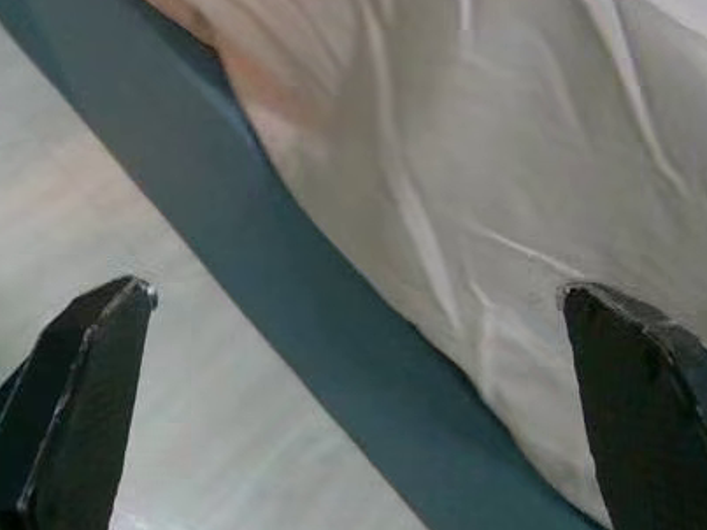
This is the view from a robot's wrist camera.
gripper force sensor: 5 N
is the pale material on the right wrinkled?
yes, it's wrinkled
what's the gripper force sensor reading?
5 N
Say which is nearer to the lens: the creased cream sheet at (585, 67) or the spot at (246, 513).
the creased cream sheet at (585, 67)
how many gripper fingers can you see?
there are two gripper fingers.
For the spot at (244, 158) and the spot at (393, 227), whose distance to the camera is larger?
the spot at (244, 158)
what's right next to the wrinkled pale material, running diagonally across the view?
a blue-grey strip
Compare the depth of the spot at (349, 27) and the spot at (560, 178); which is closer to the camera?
the spot at (560, 178)
